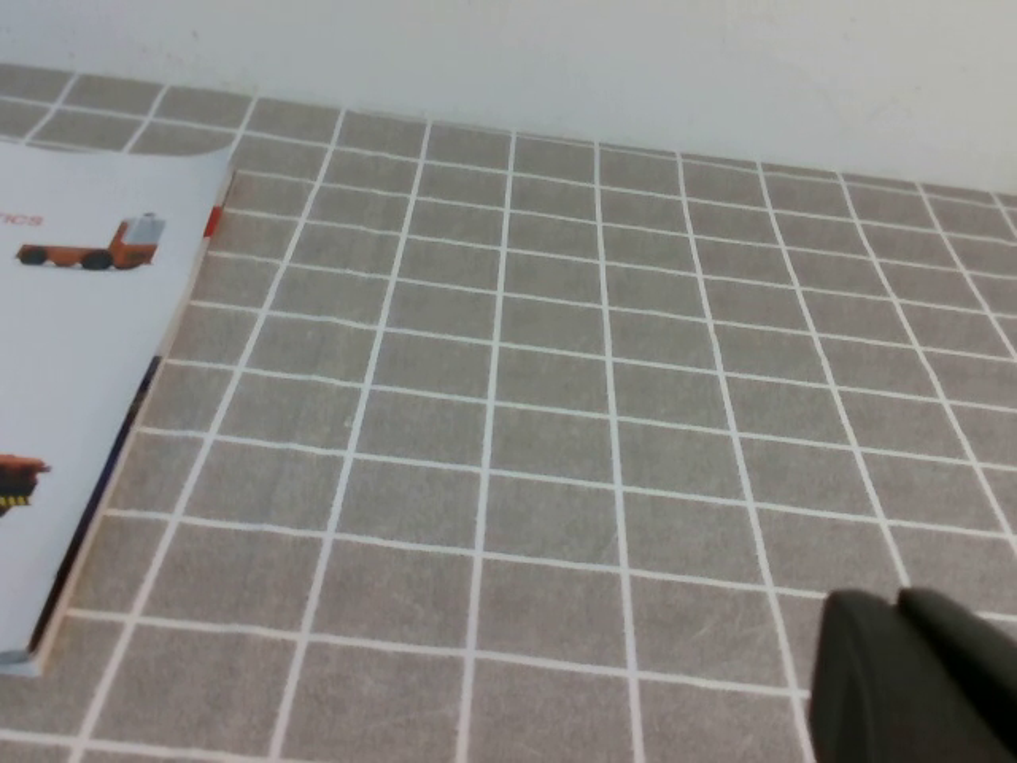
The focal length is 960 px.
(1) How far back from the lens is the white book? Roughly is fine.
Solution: 406 mm
